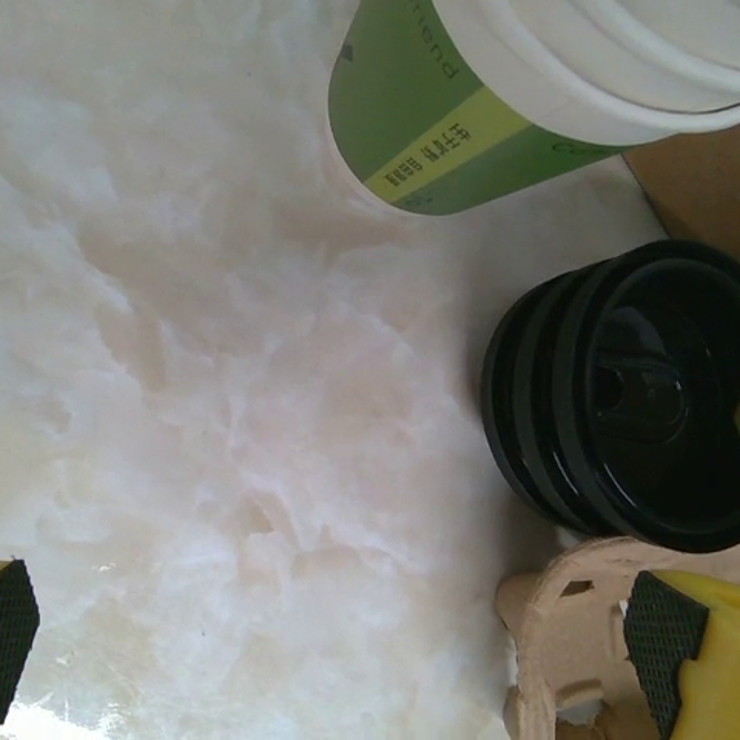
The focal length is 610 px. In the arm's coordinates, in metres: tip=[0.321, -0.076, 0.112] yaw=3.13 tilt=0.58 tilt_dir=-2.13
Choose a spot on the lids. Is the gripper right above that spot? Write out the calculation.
Lids: pixel (645, 409)
Where the gripper would land: (225, 495)
Offset right in the image ≈ 0.129 m
Offset up in the image ≈ 0.026 m
Image right, in the arm's axes = (cos(yaw), sin(yaw)) = (cos(3.13), sin(3.13)) = (-1.000, 0.012)
Image up, in the arm's axes = (-sin(yaw), cos(yaw)) = (-0.012, -1.000)
Move = offset right × image right + offset up × image up = 0.129 × (-1.000, 0.012) + 0.026 × (-0.012, -1.000) = (-0.129, -0.024) m
New position = tip + move = (0.321, -0.076) + (-0.129, -0.024) = (0.192, -0.100) m
Length of the move = √((-0.129)² + (-0.024)²) = 0.131 m
Lined up (within 0.02 m)? 0.131 ≥ 0.02, so no
